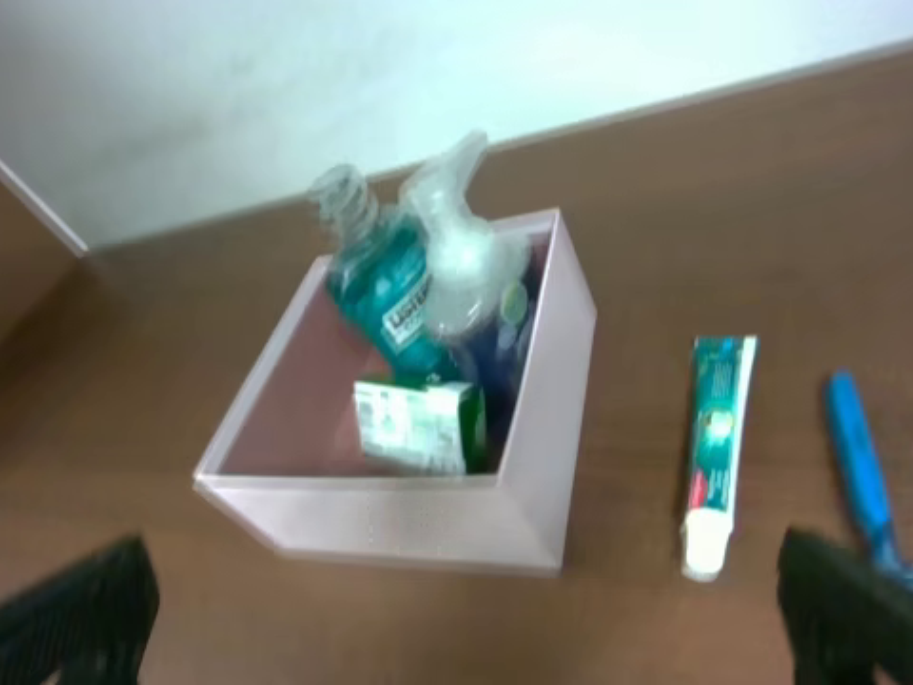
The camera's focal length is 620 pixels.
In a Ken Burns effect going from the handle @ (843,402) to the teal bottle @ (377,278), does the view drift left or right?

left

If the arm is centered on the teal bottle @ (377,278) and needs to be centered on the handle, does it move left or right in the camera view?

right

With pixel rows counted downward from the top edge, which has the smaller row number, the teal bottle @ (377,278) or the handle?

the teal bottle

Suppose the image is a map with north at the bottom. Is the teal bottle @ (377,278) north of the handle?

no

